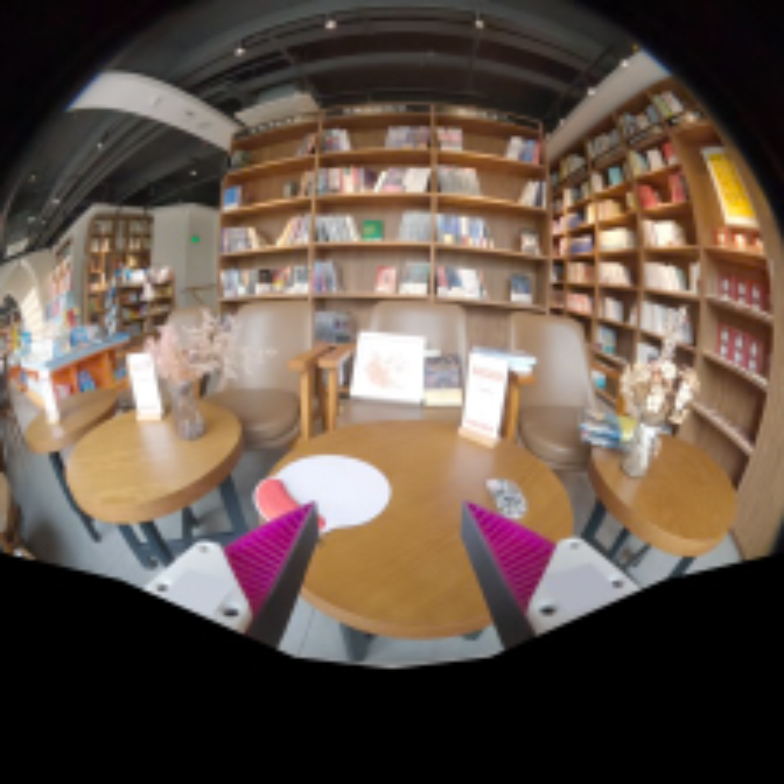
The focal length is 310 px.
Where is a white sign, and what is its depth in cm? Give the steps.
Location: (390, 365)
Edge pixels: (356, 364), (422, 370)
Size in pixels = sqrt((422 - 356)**2 + (370 - 364)**2) = 66 px
True size ~ 28.6 cm
Depth = focal length * true size / size in pixels = 310 * 28.6 / 66 = 134.3 cm
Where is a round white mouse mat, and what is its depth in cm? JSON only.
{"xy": [334, 488], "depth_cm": 56.0}
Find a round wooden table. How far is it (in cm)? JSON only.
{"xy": [414, 554], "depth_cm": 41.6}
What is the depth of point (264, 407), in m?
1.166
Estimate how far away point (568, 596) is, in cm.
6.4
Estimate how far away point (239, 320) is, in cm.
139.7
